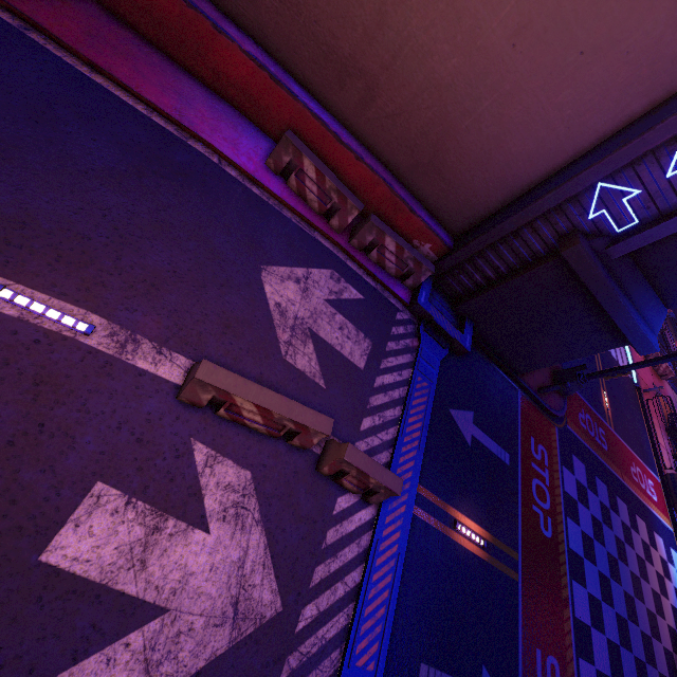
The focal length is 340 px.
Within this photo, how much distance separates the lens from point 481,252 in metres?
9.75

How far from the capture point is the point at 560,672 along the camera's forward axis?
8523mm

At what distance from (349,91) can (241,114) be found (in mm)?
2716

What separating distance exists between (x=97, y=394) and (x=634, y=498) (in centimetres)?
2129

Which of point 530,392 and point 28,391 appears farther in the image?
point 530,392

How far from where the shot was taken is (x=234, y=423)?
5.79 meters

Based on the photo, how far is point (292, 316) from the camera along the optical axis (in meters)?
7.35

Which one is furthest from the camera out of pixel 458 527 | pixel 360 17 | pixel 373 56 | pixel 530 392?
pixel 530 392

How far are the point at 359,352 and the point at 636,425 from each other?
2114 centimetres

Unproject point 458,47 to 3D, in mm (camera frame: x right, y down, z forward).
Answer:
(2480, -6020, 6992)

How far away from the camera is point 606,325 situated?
9750 millimetres

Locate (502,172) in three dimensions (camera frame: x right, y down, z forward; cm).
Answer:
(417, -420, 858)

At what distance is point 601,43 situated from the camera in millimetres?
6426

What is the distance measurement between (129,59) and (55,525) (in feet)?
27.9

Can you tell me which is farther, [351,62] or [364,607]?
[351,62]

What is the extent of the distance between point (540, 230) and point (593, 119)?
2.44m

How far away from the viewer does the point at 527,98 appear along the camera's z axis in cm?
735

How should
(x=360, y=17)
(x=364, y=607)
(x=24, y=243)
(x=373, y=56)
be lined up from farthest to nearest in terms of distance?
(x=373, y=56) → (x=360, y=17) → (x=364, y=607) → (x=24, y=243)

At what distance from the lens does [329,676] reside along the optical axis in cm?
531

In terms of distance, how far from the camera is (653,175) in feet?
23.7

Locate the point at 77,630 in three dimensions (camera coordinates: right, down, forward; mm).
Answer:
(-2994, 3358, 3887)

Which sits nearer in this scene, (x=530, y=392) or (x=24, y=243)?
(x=24, y=243)

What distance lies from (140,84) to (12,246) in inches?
176
